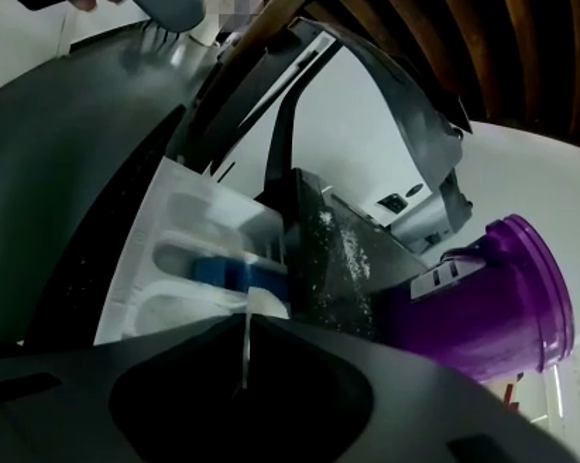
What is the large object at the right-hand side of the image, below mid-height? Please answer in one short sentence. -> It is a purple bucket-like container.
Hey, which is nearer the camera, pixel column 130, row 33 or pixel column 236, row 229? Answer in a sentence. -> That's pixel column 236, row 229.
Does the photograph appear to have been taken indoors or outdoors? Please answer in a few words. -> Indoors
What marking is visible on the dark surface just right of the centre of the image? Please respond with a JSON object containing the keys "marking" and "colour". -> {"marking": "speckles", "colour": "white"}
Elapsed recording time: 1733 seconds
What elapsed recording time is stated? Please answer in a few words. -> 1733 seconds
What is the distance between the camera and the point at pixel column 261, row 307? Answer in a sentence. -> That's 12.8 cm.
